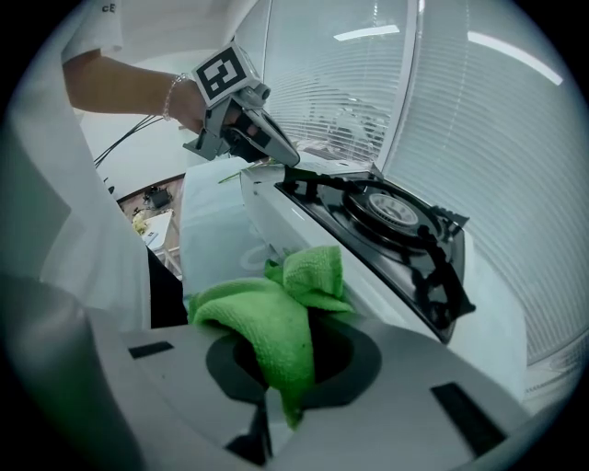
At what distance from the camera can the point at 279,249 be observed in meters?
0.147

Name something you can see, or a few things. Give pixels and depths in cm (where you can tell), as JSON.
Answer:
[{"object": "cloth", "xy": [276, 314]}, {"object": "stove", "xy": [386, 231], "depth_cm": 11.0}]

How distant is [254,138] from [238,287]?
18.4 cm

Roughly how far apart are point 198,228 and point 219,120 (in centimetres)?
17.3

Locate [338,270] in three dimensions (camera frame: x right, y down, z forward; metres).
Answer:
(0.027, 0.023, 0.086)

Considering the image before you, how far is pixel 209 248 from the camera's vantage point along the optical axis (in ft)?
0.607

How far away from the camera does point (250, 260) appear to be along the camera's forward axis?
7.03 inches

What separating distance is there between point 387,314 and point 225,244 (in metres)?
0.207

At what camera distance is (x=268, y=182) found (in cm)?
16.5

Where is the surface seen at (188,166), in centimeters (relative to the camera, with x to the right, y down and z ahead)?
(-221.9, -141.1, 223.8)

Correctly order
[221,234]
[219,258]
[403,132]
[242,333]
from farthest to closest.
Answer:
[403,132] > [221,234] > [219,258] > [242,333]

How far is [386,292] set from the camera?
0.073 metres

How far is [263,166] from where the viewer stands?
209 millimetres

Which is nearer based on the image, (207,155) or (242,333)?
(242,333)

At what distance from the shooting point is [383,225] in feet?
0.366

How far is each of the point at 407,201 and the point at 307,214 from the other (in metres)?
0.168

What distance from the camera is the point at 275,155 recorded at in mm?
186

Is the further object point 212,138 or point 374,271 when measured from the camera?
point 212,138
